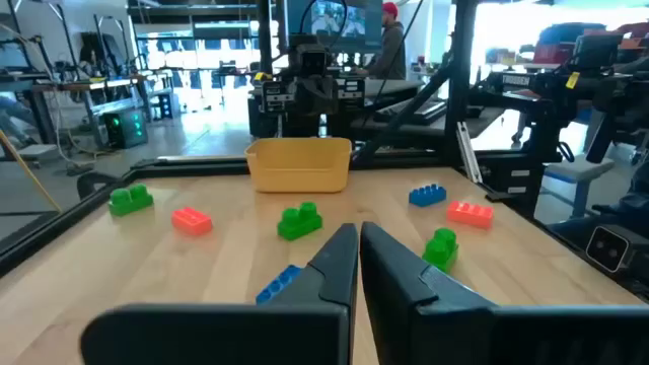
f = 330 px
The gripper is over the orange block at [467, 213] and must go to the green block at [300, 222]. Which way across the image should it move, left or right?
left
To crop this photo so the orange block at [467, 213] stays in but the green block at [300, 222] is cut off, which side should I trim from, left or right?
left
